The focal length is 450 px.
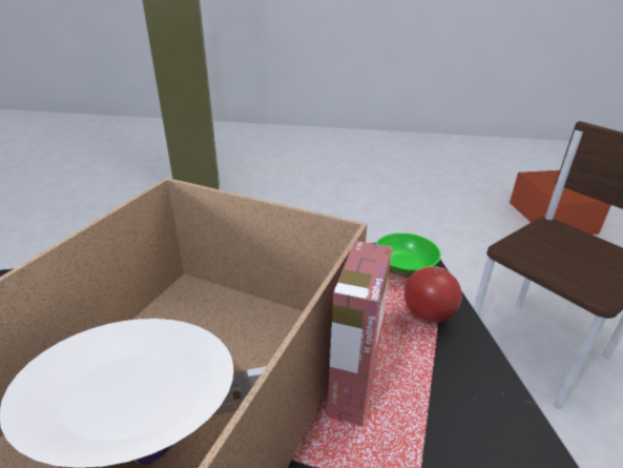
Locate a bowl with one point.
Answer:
(410, 251)

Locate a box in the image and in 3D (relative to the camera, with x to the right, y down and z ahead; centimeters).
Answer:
(357, 330), at (4.4, 9.2, 42.6)

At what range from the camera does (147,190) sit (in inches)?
23.83

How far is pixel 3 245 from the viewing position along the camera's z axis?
239.5cm

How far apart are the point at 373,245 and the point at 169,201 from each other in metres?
0.328

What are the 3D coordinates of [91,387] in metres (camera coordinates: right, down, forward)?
(-0.214, 0.150, 0.436)

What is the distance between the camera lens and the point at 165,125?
2.673m

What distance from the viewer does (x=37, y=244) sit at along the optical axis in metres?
2.407

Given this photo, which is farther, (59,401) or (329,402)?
(329,402)

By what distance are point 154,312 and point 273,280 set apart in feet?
0.583

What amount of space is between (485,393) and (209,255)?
42.1 cm

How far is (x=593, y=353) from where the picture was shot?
70.94 inches

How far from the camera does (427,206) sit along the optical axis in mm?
2817

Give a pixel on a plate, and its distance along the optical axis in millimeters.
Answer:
(116,392), 432 millimeters

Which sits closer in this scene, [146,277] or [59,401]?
[59,401]

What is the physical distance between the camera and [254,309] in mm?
655

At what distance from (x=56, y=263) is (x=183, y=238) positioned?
0.681 ft

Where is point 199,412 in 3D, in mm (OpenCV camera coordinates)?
(-100, 158, 397)

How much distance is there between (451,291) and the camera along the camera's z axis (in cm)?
60.2

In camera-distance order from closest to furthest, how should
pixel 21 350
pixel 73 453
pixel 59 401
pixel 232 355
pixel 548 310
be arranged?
pixel 73 453 → pixel 59 401 → pixel 21 350 → pixel 232 355 → pixel 548 310
